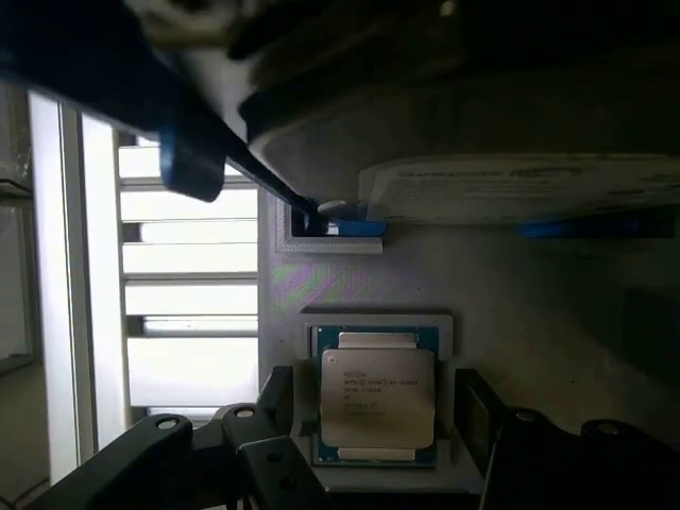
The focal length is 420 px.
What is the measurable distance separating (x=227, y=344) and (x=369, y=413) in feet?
0.22

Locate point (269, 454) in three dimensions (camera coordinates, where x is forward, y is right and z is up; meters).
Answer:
(0.082, -0.014, -0.038)

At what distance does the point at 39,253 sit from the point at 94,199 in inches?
1.27

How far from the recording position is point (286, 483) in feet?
0.24

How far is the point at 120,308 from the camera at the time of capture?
0.586 feet

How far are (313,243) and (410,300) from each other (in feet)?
0.18

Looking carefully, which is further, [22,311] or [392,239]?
[22,311]

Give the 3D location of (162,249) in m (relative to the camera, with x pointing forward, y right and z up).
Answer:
(0.177, -0.075, 0.005)

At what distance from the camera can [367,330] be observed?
0.518ft

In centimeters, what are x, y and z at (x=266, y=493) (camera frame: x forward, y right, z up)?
(6.9, -1.2, -3.9)

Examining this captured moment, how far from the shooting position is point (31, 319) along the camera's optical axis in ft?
3.09

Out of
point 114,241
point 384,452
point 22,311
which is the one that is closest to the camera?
point 384,452

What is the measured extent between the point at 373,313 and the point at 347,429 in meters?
0.04

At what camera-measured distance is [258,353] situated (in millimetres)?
170

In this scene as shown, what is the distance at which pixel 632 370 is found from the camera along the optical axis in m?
0.16

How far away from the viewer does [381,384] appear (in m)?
0.15

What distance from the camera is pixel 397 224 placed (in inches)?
6.45

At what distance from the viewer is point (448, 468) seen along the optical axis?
0.549 ft

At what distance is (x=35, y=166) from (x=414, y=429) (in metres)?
0.19

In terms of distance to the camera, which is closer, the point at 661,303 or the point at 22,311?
the point at 661,303

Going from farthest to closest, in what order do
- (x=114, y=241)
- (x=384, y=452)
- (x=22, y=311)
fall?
(x=22, y=311), (x=114, y=241), (x=384, y=452)

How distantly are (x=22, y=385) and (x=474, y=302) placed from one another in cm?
125.3
